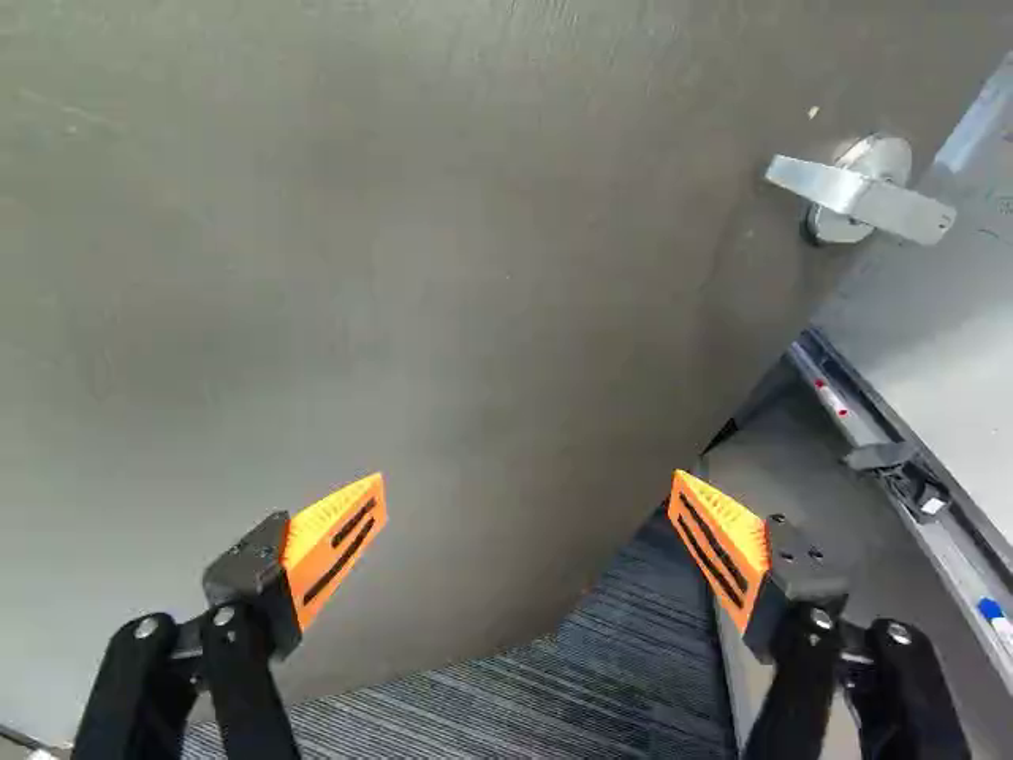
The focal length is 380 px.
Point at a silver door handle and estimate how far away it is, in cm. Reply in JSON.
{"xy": [860, 197], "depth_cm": 23.7}
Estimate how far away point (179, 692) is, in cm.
9.9
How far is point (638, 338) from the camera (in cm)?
34.0
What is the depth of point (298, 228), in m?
0.19
